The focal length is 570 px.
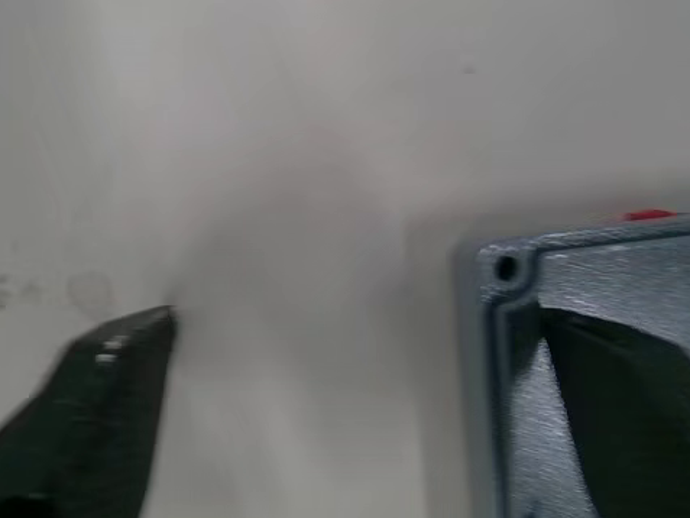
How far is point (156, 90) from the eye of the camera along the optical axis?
10.4 centimetres

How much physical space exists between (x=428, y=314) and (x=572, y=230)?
0.031 metres

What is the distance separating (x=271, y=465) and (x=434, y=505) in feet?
0.114

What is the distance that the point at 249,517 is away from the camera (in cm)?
11.0

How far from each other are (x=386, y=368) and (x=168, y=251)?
1.88 inches

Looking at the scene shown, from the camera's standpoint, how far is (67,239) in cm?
10.3

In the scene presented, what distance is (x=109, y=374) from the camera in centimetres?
6.9

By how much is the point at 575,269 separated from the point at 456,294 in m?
0.021

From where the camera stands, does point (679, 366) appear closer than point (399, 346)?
Yes

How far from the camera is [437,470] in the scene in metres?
0.115

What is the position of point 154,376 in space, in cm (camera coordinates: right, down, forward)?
(-2.9, 1.8, 8.4)

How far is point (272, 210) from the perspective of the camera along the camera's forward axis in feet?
0.353

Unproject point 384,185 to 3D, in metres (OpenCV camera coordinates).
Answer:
(0.007, -0.014, 0.110)

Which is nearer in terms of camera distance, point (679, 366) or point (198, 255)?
point (679, 366)

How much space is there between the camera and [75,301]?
0.104m

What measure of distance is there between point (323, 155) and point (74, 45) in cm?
5.0

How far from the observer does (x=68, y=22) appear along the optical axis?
101mm

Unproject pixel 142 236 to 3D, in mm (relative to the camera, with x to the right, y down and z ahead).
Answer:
(-38, -4, 105)

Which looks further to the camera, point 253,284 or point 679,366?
point 253,284

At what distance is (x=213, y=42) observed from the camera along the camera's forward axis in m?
0.105
